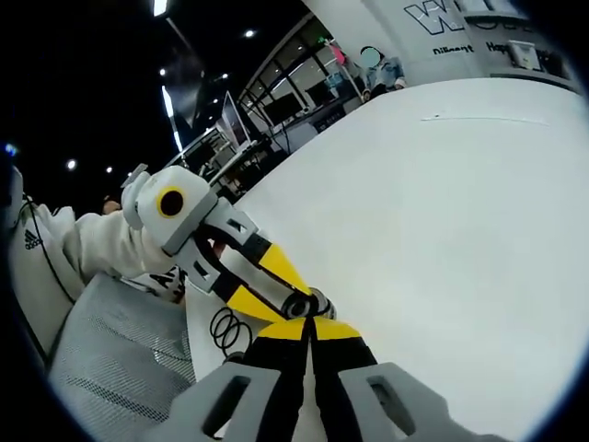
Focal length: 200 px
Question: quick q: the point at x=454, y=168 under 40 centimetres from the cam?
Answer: Yes

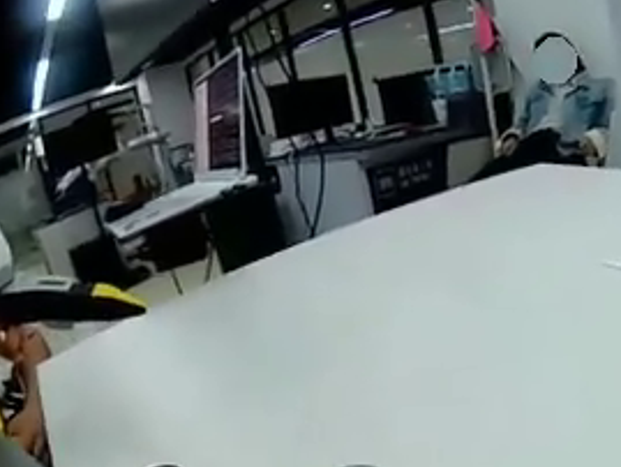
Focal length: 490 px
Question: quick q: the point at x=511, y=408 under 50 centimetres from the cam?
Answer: Yes

